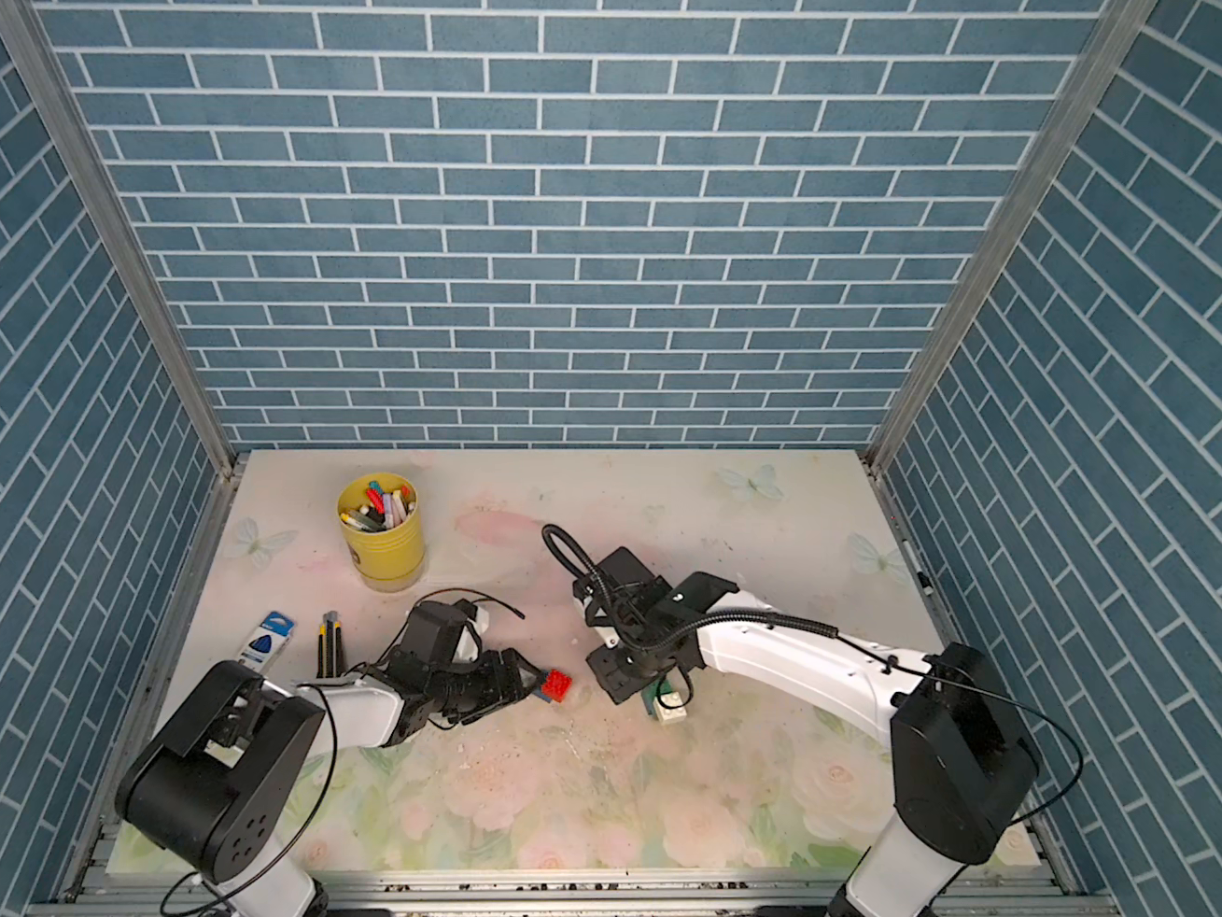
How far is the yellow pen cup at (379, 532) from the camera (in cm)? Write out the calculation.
Actual size ≈ 17.2 cm
Endpoints: (379, 473), (379, 590)
Size in pixels = 590 - 473 = 117 px
Focal length ≈ 690 px
Depth = focal length · actual size / size in pixels = 690 · 17.2 / 117 = 101.4 cm
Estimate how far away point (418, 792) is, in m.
0.864
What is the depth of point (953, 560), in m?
1.077
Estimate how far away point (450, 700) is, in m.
0.797
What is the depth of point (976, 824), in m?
0.455
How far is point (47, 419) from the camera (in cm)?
81.1
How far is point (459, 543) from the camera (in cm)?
111.7
